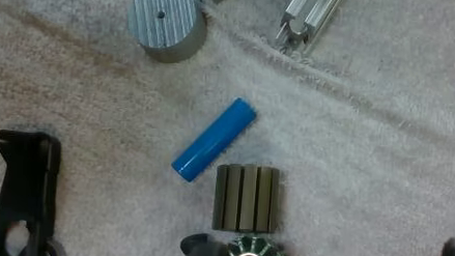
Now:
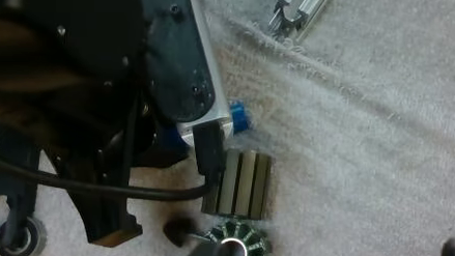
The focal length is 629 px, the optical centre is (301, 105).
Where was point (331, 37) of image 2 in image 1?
[338, 48]
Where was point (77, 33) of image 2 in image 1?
moved
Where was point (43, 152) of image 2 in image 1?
[59, 176]
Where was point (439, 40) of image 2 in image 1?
[447, 46]
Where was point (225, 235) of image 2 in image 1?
[241, 250]
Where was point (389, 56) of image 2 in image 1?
[397, 64]
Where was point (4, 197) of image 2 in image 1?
[24, 222]
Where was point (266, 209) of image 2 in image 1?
[281, 222]
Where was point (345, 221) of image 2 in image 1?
[361, 231]
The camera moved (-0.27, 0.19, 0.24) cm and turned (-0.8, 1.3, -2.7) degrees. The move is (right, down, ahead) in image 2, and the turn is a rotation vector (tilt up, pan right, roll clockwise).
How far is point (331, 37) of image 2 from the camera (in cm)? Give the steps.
Match in image 1: (338, 48)
Lens distortion: small
Corrected for the turn = (338, 48) rotated by (0.8, -1.3, 2.7) degrees = (327, 41)
Shift in x = 327 - 331 = -4 px, too small to triangulate
Depth ≈ 44.2 cm
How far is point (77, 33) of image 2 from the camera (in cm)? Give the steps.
Match in image 1: it moved, so can't triangulate
Depth ≈ 21.9 cm
